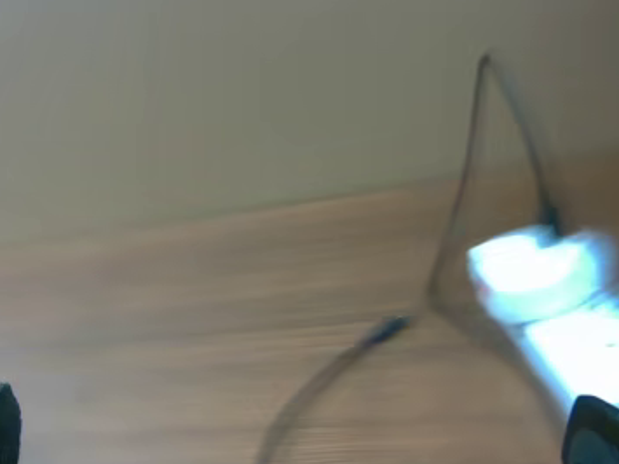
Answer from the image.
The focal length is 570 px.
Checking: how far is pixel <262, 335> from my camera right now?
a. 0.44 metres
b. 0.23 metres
a. 0.44 metres
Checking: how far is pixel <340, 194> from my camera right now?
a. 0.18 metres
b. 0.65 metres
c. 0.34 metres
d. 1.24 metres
b. 0.65 metres
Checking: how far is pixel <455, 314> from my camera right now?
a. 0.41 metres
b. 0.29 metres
a. 0.41 metres
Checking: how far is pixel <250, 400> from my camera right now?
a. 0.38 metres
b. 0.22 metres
a. 0.38 metres
